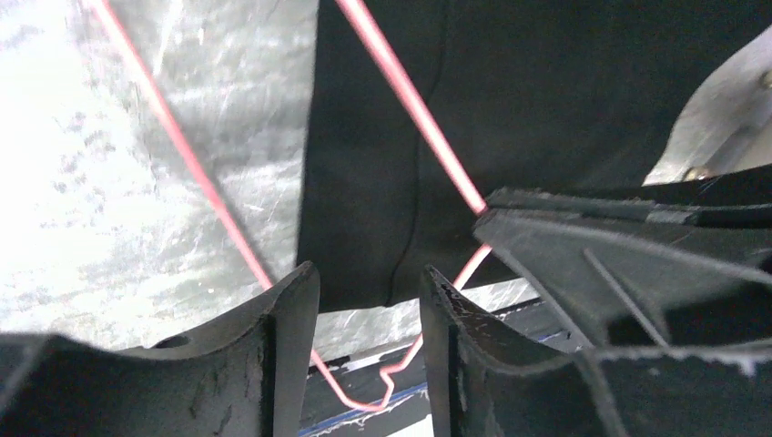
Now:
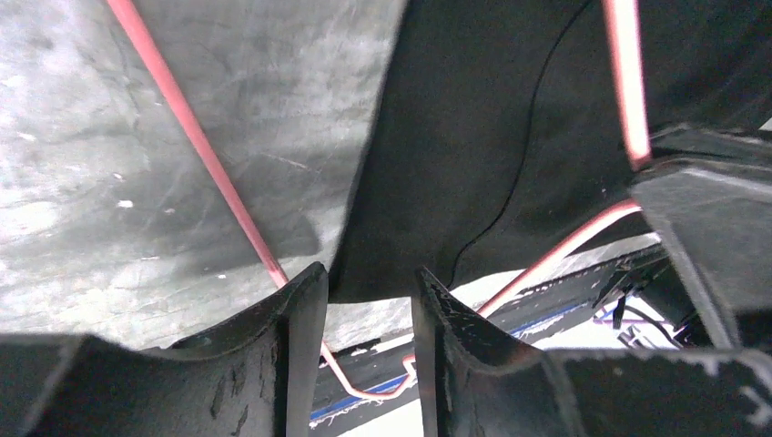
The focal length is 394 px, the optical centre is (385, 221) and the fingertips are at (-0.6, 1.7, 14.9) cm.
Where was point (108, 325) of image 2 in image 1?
[134, 326]
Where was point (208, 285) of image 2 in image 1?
[202, 297]
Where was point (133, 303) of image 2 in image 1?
[150, 309]
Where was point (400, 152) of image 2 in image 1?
[325, 196]
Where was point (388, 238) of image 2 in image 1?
[332, 260]
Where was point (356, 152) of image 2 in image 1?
[295, 198]
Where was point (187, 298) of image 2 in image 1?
[187, 307]
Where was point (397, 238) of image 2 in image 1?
[339, 260]
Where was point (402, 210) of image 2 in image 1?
[337, 239]
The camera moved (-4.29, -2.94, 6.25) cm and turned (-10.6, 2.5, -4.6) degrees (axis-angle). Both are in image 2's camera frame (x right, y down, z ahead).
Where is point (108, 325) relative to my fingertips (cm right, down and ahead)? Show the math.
In image 1: (134, 326)
Lens distortion: small
With the camera's turn undone = (134, 326) rotated by (10.6, -2.5, 4.6) degrees = (112, 232)
Disparity in y = 232 - 325 = -93 px
Pixels from centre = 232 - 221 = 11 px
Depth = (focal length × move down - pixels from centre × move ahead) / disparity = (394 × (-2.94) - 11 × 6.25) / (-93) = (-1158.36 - 68.75) / (-93) = -1227.11 / (-93) = 13.2 cm
Right of the camera = (x - centre x) × depth / focal length = (108 - 385) × 13.2 / 394 = -9.3 cm
Down from the camera = (y - centre y) × depth / focal length = (325 - 221) × 13.2 / 394 = 3.5 cm
From the fingertips = (right, down, depth) - fingertips = (-9.3, 3.5, 13.2) - (-0.6, 1.7, 14.9) = (-8.7, 1.8, -1.7) cm
Would closing now pinch that exact spot? no
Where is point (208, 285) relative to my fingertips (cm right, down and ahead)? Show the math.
In image 1: (202, 297)
Lens distortion: small
With the camera's turn undone = (202, 297) rotated by (10.6, -2.5, 4.6) degrees = (181, 208)
Disparity in y = 208 - 285 = -77 px
Pixels from centre = 208 - 221 = -13 px
Depth = (focal length × move down - pixels from centre × move ahead) / disparity = (394 × (-2.94) - (-13) × 6.25) / (-77) = (-1158.36 - (-81.25)) / (-77) = -1077.11 / (-77) = 14.0 cm
Right of the camera = (x - centre x) × depth / focal length = (208 - 385) × 14.0 / 394 = -6.3 cm
Down from the camera = (y - centre y) × depth / focal length = (285 - 221) × 14.0 / 394 = 2.3 cm
From the fingertips = (right, down, depth) - fingertips = (-6.3, 2.3, 14.0) - (-0.6, 1.7, 14.9) = (-5.7, 0.6, -0.9) cm
Would closing now pinch that exact spot? no
